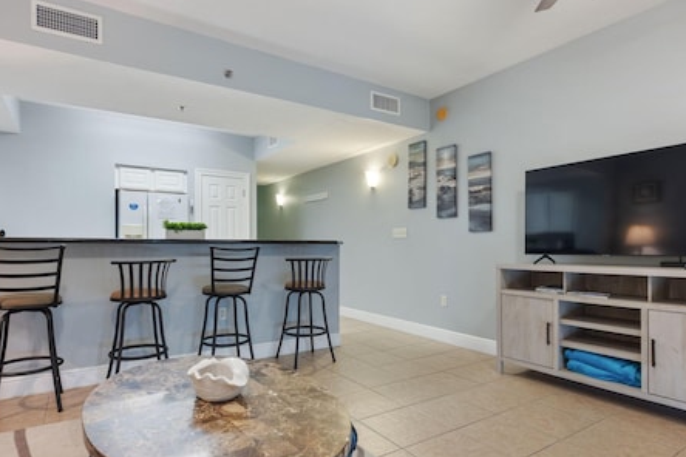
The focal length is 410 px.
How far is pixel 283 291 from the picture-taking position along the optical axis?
3925mm

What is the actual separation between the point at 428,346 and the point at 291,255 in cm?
173

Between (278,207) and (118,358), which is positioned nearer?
(118,358)

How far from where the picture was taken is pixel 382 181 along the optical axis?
5.45 m

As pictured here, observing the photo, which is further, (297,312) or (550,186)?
(297,312)

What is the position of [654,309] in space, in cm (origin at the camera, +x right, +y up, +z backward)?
(189, -50, -250)

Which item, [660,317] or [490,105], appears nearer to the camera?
[660,317]

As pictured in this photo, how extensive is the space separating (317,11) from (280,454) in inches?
116

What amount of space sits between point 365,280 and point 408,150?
1.86m

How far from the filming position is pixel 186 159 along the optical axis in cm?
613

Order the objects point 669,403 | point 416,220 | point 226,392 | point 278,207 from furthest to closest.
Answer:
1. point 278,207
2. point 416,220
3. point 669,403
4. point 226,392

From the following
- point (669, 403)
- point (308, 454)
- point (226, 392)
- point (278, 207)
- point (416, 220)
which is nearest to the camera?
point (308, 454)

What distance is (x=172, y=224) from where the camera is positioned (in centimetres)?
350

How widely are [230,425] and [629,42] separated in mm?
3723

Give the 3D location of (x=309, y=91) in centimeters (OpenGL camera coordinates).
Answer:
(-32, 125, -385)

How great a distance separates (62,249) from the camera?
8.56 feet

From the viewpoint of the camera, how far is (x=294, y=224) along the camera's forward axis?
24.6ft

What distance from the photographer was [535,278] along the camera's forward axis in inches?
141

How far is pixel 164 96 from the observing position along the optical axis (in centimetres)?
355

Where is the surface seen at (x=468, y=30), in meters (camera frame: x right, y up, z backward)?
(0.97, 1.53, -3.30)

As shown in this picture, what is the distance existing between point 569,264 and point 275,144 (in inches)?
164

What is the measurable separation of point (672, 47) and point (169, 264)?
4027 millimetres

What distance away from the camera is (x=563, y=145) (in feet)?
11.6
